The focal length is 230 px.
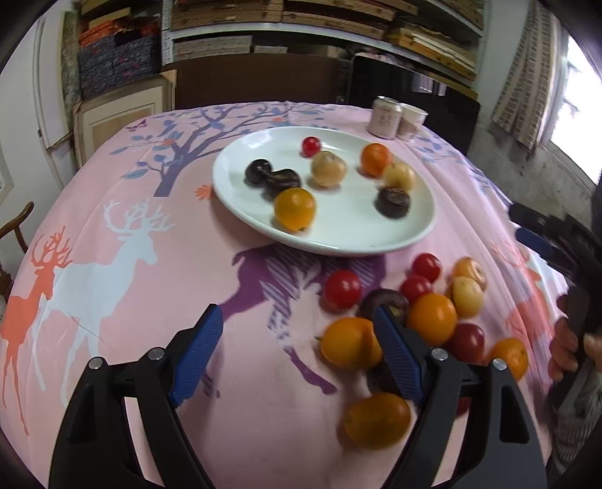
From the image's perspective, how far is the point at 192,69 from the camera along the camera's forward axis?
77.1 centimetres

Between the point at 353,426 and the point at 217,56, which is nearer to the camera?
the point at 353,426

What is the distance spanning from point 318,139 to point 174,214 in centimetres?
21.7

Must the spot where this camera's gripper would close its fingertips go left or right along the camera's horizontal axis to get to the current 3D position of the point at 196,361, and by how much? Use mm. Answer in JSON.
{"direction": "left", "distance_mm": 41}

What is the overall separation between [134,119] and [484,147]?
2.128 meters

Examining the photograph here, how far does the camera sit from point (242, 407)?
0.381 feet

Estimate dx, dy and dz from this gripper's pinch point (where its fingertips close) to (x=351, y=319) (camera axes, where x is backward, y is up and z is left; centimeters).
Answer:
(-0.6, -1.0, -3.4)

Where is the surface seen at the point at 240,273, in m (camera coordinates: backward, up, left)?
(-0.184, -0.021, 0.046)

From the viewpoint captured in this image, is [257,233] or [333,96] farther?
[333,96]

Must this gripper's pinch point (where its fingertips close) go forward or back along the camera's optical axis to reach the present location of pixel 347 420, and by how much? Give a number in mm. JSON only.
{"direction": "back", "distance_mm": 29}

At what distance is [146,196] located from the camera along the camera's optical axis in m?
0.236

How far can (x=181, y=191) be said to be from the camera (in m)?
0.248

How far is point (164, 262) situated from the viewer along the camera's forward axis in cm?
18.0

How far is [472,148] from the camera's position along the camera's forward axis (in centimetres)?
118.9

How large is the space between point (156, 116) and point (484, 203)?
75.8 cm

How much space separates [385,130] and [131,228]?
0.491 metres

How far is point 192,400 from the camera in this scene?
0.113 meters

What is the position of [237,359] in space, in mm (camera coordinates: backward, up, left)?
(-138, -74, 39)

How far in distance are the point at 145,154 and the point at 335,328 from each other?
395 mm

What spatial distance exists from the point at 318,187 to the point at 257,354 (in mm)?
194

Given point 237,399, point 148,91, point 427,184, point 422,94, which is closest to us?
point 237,399

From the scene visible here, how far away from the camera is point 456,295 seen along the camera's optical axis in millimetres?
153

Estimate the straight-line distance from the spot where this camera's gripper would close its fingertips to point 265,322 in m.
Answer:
0.041

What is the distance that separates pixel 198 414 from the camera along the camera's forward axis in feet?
0.351

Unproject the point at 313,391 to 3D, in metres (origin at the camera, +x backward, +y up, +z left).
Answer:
(-0.128, -0.093, -0.011)

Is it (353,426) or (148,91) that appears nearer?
(353,426)

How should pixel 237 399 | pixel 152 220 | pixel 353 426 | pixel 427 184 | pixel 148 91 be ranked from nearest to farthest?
pixel 353 426, pixel 237 399, pixel 152 220, pixel 427 184, pixel 148 91
